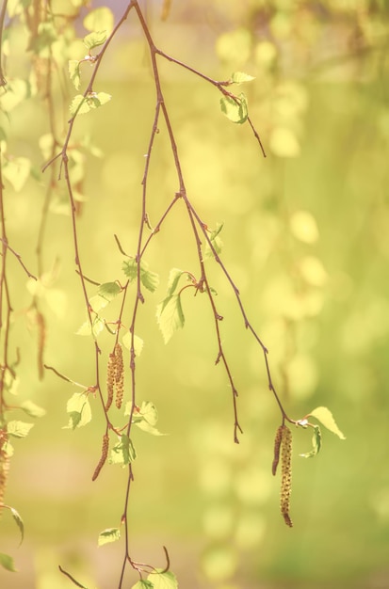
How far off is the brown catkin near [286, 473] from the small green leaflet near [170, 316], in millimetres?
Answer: I get 93 mm.
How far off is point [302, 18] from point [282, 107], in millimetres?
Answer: I get 55 mm.
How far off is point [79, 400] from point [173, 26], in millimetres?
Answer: I get 275 mm.
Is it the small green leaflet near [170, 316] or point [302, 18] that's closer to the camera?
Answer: Closer: the small green leaflet near [170, 316]
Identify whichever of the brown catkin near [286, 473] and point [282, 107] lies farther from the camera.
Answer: Point [282, 107].
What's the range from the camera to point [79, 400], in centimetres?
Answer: Maybe 51.6 cm.
